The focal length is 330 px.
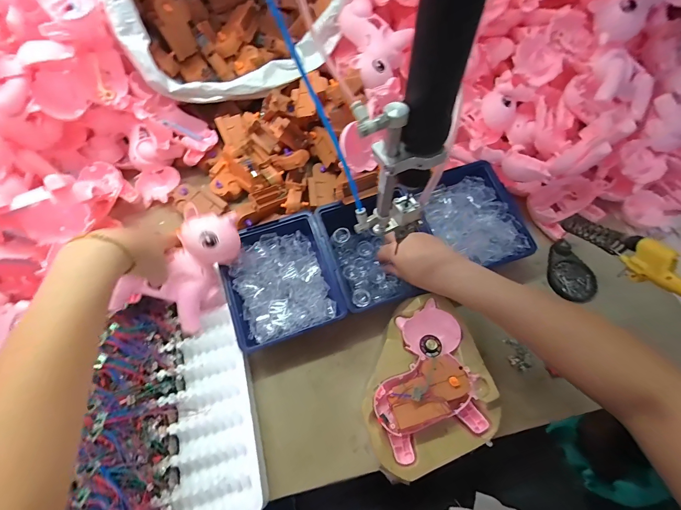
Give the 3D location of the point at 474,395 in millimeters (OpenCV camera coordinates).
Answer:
(155, 162, 377)

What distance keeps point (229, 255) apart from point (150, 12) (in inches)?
18.61

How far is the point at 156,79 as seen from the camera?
0.495 meters

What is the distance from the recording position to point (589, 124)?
1.722 feet

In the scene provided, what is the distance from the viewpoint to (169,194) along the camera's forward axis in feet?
1.809

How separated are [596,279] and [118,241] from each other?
0.624 meters

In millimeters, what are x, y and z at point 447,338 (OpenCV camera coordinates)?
(137, 108, 420)

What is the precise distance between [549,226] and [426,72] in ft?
1.480

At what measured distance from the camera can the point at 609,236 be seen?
0.431 metres

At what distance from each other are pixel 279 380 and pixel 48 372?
259 millimetres

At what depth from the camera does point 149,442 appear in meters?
0.372

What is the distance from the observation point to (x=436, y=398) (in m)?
0.365

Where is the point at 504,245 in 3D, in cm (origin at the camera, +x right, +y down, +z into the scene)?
(24.1, -1.4, 48.0)

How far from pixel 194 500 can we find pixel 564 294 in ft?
1.848

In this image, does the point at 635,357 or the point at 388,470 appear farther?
the point at 388,470

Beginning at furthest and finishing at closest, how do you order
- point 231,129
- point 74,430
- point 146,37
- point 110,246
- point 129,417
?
point 231,129, point 146,37, point 129,417, point 110,246, point 74,430

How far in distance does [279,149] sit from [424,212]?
0.262m

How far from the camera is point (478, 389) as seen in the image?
0.395m

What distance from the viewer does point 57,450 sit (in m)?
0.220

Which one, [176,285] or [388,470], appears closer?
[388,470]

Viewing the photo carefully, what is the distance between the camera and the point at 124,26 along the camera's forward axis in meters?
0.461

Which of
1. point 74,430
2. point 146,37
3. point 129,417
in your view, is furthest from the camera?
point 146,37

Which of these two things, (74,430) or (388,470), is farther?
(388,470)
